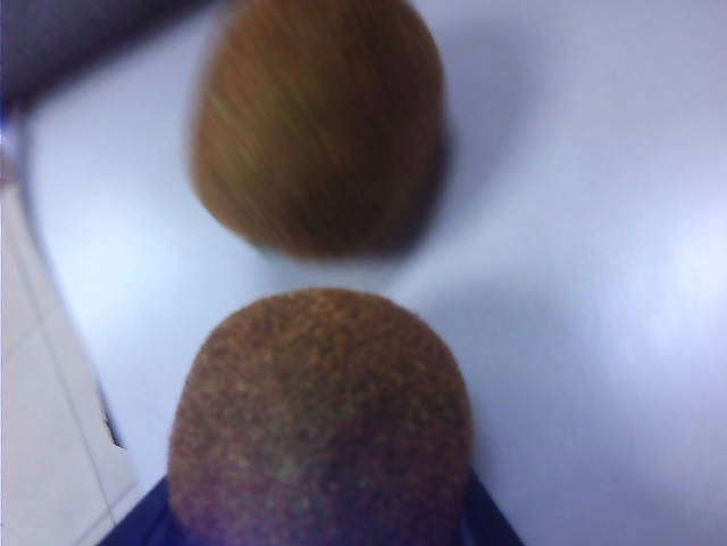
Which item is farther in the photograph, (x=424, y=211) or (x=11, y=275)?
(x=11, y=275)

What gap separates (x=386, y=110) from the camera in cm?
11.8

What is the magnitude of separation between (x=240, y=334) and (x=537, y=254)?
8.0 centimetres

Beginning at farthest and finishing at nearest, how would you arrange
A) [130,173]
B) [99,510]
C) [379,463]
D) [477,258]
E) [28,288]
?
[28,288]
[99,510]
[130,173]
[477,258]
[379,463]

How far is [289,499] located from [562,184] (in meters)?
0.103

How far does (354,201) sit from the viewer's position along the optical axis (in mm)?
123

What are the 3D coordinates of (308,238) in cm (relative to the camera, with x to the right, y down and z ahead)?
(-1.5, -0.8, 12.5)

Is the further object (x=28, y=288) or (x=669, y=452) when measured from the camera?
(x=28, y=288)

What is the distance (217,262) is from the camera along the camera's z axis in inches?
7.08

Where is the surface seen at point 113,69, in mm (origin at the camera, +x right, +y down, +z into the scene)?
(-122, -96, 247)

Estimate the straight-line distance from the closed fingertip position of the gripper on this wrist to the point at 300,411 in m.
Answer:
0.023

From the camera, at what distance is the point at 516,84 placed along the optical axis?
0.150m

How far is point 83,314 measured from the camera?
20.1cm

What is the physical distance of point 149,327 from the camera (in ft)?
0.603

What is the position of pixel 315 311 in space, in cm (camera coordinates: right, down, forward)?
(-1.0, 0.7, 9.0)

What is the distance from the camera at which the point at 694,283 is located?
11.5 cm

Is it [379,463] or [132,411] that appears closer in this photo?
[379,463]

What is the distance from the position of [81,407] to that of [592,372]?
4.401 ft

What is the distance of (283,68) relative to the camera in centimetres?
11.3

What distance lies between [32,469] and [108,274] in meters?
1.323

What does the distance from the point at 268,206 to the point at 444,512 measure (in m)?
0.072

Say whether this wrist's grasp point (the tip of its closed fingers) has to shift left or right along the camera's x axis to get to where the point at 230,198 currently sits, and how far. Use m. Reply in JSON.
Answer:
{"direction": "left", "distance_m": 0.024}

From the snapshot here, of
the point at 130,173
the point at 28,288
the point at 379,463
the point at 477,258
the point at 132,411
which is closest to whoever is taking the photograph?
the point at 379,463

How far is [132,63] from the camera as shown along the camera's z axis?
243 mm

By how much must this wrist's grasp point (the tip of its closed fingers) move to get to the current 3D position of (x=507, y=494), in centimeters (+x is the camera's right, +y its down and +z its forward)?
(4.0, 1.4, 2.3)

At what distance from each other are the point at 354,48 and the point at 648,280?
8.5 centimetres

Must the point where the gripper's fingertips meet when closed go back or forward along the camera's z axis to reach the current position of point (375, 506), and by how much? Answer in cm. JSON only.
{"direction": "back", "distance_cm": 1.9}
